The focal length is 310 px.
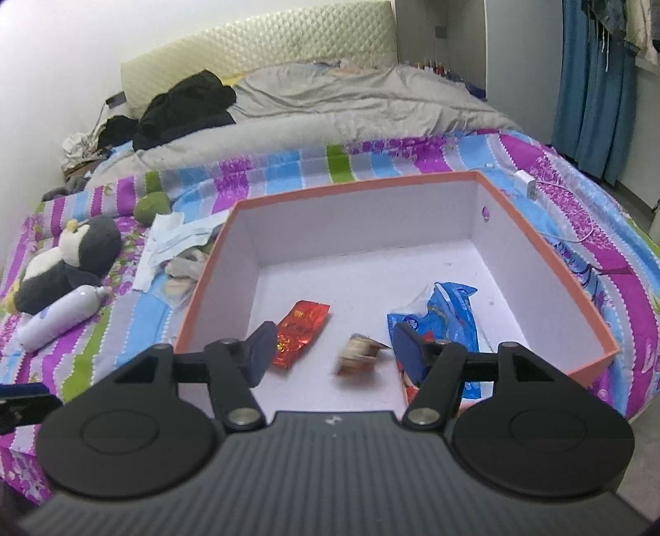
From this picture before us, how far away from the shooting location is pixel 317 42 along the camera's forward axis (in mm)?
1562

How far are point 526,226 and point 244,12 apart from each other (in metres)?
2.041

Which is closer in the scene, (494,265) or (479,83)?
(494,265)

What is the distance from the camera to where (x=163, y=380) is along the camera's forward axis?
65 millimetres

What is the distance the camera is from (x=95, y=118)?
1.541m

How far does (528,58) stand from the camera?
4.515 feet

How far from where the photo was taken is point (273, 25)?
1469 millimetres

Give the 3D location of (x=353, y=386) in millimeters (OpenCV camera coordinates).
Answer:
(18, 137, 299)

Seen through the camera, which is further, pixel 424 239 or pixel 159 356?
pixel 424 239

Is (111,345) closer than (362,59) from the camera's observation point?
Yes

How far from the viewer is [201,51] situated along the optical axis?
1.476 meters

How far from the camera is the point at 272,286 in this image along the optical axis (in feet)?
1.414

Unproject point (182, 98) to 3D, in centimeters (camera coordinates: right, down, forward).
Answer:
(-57.1, -58.8, 93.5)

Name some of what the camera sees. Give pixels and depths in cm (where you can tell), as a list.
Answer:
- penguin plush [70,264]
- brown snack pouch [359,355]: 29.2 cm
- open orange box [553,264]: 23.5 cm
- blue packet [450,318]: 27.6 cm
- white bottle [58,318]
- red packet [301,330]: 35.5 cm

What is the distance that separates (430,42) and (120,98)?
2.204 m

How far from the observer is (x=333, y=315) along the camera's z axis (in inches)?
14.85

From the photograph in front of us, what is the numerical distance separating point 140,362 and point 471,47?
2144mm

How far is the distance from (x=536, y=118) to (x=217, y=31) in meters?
2.216
